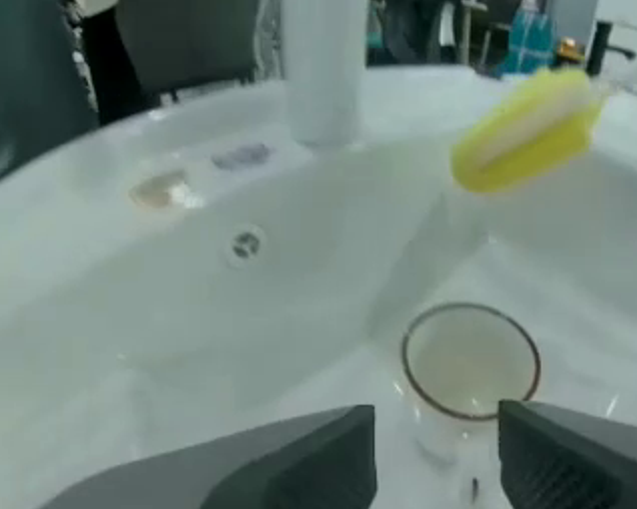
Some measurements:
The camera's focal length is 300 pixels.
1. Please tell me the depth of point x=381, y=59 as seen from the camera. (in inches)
It's 40.3 in away.
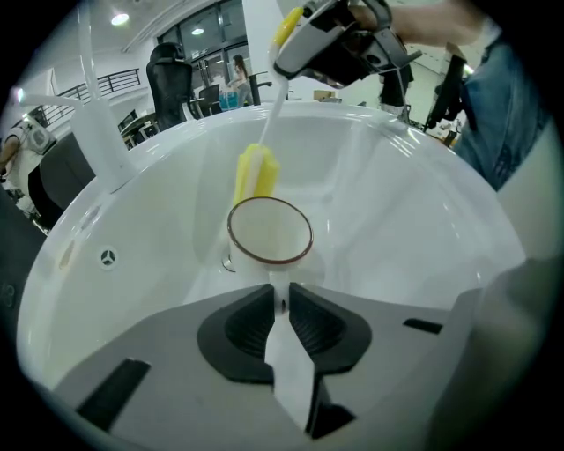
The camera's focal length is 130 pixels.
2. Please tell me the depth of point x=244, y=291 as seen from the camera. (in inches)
It's 3.7 in away.
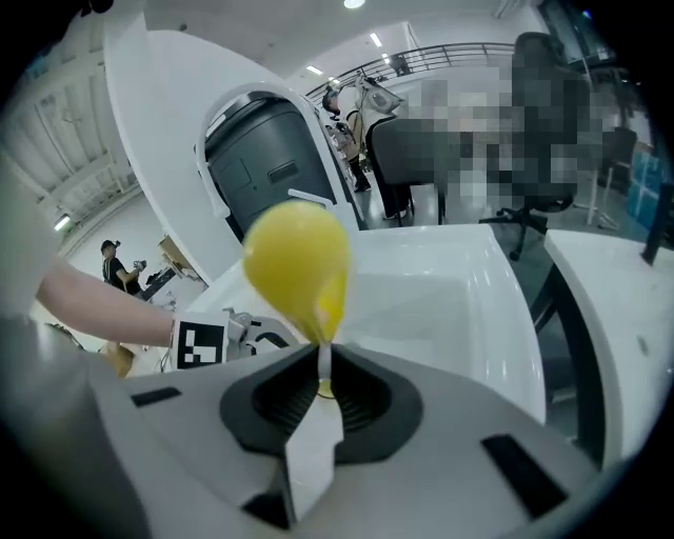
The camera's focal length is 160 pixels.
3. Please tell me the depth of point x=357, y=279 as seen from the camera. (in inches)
It's 11.7 in away.
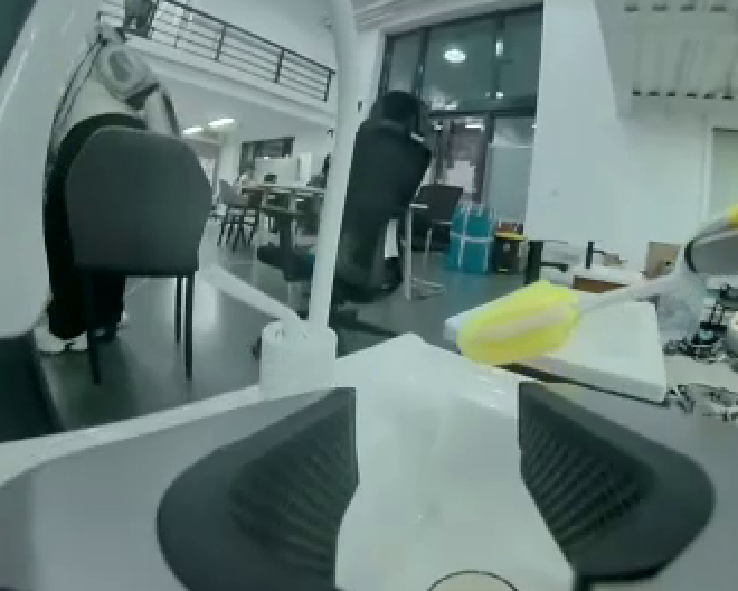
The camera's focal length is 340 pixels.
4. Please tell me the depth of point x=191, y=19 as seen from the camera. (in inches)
It's 153.4 in away.
